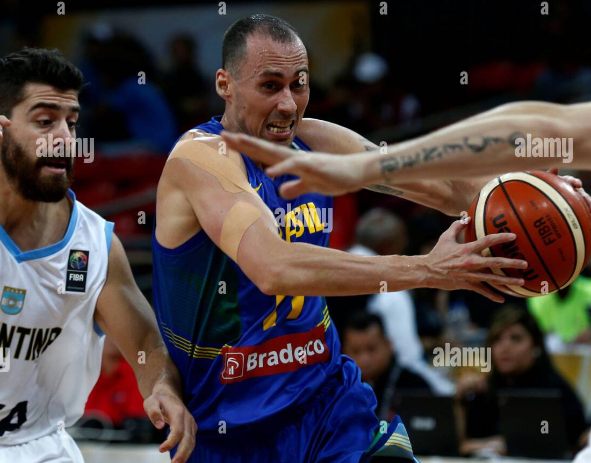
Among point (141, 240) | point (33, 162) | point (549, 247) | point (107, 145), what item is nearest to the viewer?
point (549, 247)

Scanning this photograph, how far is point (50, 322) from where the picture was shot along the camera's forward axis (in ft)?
13.9

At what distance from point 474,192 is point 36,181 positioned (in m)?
2.03

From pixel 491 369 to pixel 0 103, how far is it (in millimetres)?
4567

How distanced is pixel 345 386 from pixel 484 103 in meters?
8.44

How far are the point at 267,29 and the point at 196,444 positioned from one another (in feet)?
6.08

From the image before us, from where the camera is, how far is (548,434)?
20.2 ft

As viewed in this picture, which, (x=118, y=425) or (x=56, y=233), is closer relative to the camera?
(x=56, y=233)

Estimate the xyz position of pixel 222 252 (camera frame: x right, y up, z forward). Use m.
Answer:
(-0.31, -0.09, 3.91)

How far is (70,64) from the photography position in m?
4.34

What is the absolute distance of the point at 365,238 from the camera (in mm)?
8440

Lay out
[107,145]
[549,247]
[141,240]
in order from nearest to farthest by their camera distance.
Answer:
[549,247], [141,240], [107,145]

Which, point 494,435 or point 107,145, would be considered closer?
point 494,435

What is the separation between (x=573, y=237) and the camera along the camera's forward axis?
3.47 m

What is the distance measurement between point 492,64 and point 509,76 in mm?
392

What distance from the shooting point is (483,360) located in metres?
7.51

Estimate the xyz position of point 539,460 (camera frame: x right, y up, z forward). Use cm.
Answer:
(164, -154, 613)

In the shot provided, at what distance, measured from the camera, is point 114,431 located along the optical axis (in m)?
7.24

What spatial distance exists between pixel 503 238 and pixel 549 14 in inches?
391

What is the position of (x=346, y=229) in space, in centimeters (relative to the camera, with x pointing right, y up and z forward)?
(60, 2, 1072)

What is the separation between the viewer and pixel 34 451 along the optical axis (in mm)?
4158

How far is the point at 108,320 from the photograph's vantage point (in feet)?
14.3

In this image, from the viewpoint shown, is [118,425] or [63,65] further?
[118,425]
